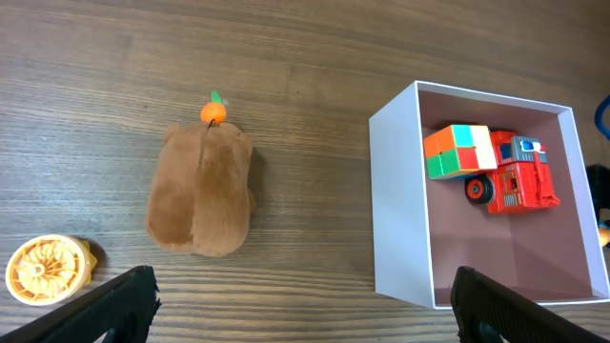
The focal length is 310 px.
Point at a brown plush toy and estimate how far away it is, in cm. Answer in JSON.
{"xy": [199, 191], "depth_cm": 20.7}
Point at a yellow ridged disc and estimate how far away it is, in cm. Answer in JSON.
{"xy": [40, 269], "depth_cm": 22.5}
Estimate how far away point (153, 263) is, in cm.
26.8
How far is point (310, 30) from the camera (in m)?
0.366
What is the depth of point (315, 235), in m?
0.311
